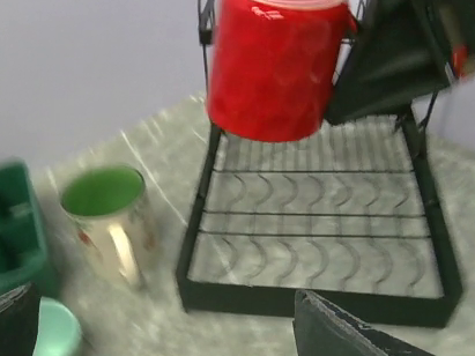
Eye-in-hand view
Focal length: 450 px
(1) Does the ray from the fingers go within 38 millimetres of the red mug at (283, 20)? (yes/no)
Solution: no
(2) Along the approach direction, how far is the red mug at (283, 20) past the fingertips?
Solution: about 18.4 centimetres
